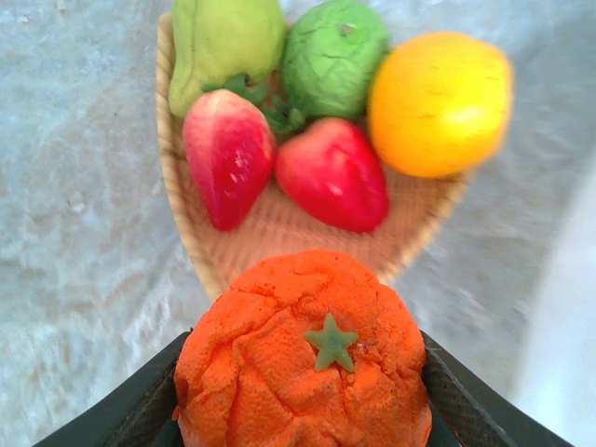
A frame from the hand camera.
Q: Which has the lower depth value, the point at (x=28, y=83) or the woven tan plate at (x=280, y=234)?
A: the woven tan plate at (x=280, y=234)
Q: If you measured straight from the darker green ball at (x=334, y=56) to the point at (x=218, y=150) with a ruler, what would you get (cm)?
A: 8.3 centimetres
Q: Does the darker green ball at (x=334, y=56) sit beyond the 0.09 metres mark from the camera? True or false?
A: true
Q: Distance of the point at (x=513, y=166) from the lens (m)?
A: 0.267 metres
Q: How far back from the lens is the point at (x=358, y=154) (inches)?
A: 8.1 inches
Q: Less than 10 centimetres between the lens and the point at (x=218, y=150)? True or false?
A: false
